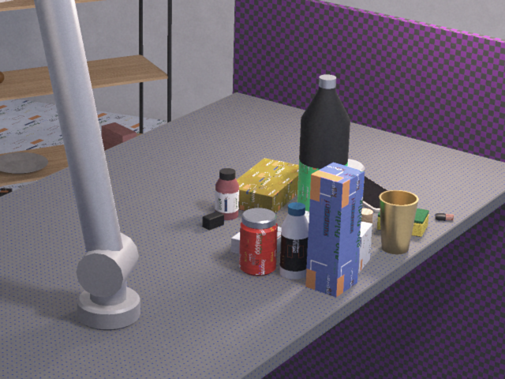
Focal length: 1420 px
[request] Tell me if the box @ (268, 185) is nearer to the camera than 5.5 feet. Format: JSON
[reply] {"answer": false}
[request] Estimate the camera's range to the spot at pixel (129, 252). (in feet) Format: JSON
[reply] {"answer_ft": 7.4}
[request] How far is the box @ (268, 185) from the spot at pixel (282, 58) in feet? Format: JSON
[reply] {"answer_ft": 1.9}
[request] Depth of the block @ (213, 220) from the viewer in feet? Format: JSON
[reply] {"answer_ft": 8.6}
